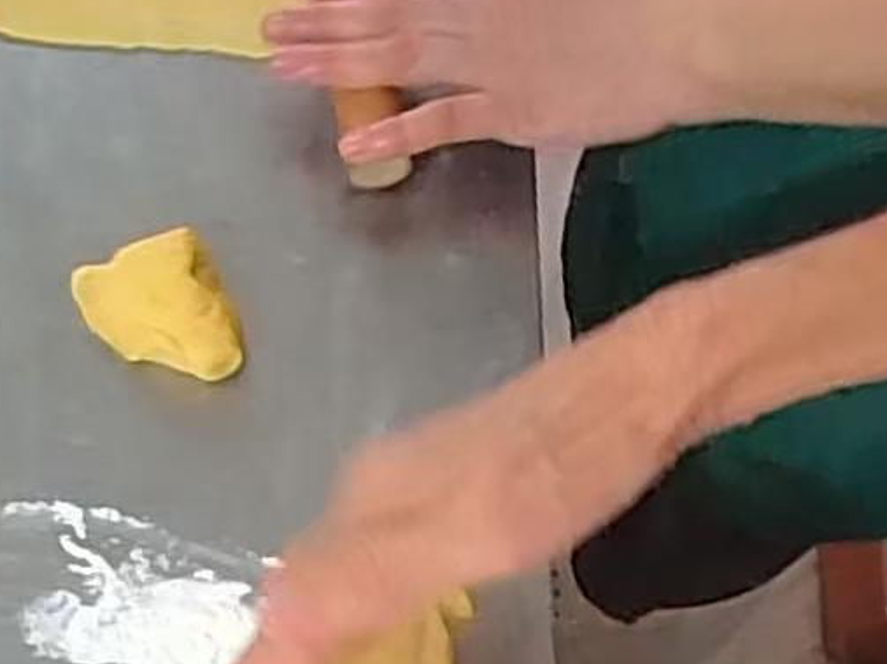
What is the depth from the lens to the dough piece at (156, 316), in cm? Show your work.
Edge pixels: (145, 237), (213, 384)
Real size across the view ≈ 6.3 cm
Apparent size = √((213 − 145)² + (384 − 237)²) = 162 px
Focal length ≈ 1220 px
Distance from the camera = focal length × real size / apparent size = 1220 × 6.3 / 162 = 47.4 cm
